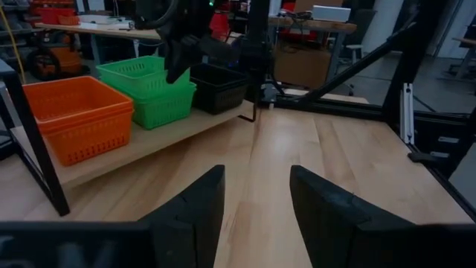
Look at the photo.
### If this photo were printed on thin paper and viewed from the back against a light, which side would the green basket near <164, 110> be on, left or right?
Right

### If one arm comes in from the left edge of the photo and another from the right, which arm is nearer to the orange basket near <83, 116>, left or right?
Left

